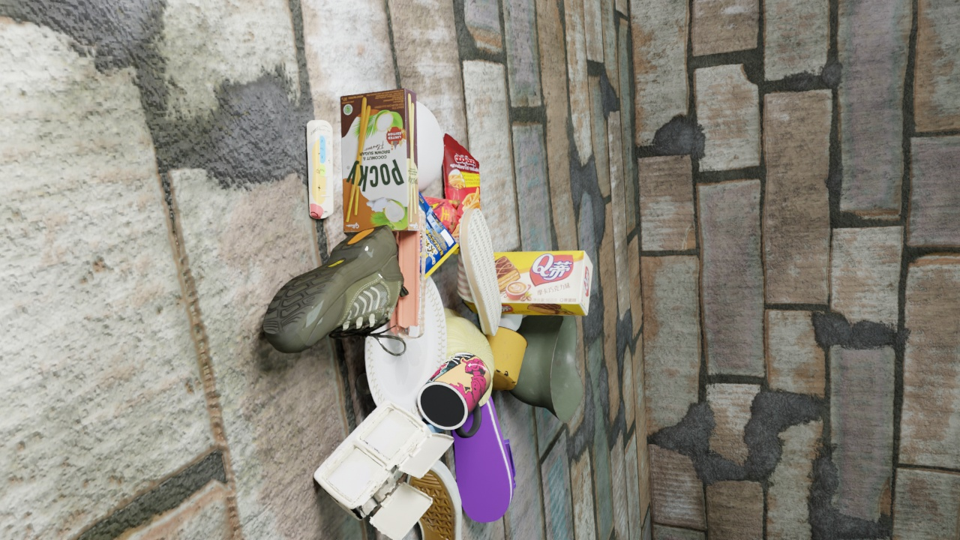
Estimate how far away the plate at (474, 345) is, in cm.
119.6
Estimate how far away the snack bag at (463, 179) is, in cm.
126.5
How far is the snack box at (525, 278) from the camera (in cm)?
130.6
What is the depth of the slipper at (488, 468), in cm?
128.7
